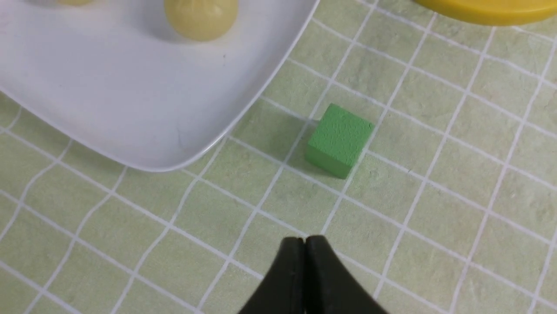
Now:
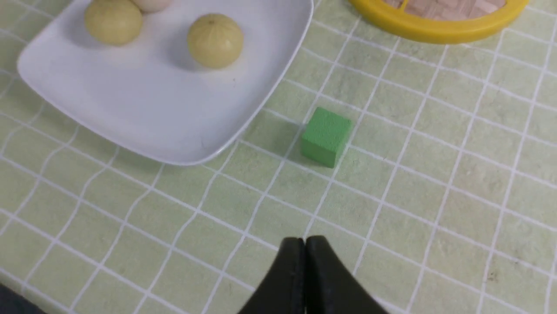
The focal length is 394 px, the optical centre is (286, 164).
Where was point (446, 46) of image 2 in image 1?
[493, 28]
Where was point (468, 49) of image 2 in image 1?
[521, 34]
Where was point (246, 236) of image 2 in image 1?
[230, 262]
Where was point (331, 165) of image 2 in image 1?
[343, 176]
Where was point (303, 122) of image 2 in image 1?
[309, 116]
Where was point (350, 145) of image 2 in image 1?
[367, 150]
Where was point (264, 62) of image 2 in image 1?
[264, 35]
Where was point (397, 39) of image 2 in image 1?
[433, 15]
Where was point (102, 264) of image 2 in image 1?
[46, 289]
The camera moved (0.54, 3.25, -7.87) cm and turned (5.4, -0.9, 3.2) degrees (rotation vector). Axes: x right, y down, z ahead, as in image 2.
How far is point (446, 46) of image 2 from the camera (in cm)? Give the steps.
In image 1: (493, 28)
Lens distortion: small
Without the rotation = (493, 28) rotated by (-5.4, 0.9, -3.2) degrees = (488, 56)
Disparity in x = 488 - 446 = 42 px
Pixels from centre = 488 - 286 = 202 px
Depth = (focal length * move right - pixels from centre * move ahead) / disparity = (394 * 0.54 - 202 * (-7.87)) / 42 = (212.76 - (-1589.74)) / 42 = 1802.5 / 42 = 42.9 cm
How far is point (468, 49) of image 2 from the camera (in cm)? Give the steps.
In image 1: (521, 34)
Lens distortion: small
Without the rotation = (521, 34) rotated by (-5.4, 0.9, -3.2) degrees = (516, 60)
Disparity in x = 516 - 468 = 48 px
Pixels from centre = 516 - 286 = 230 px
Depth = (focal length * move right - pixels from centre * move ahead) / disparity = (394 * 0.54 - 230 * (-7.87)) / 48 = (212.76 - (-1810.1)) / 48 = 2022.86 / 48 = 42.1 cm
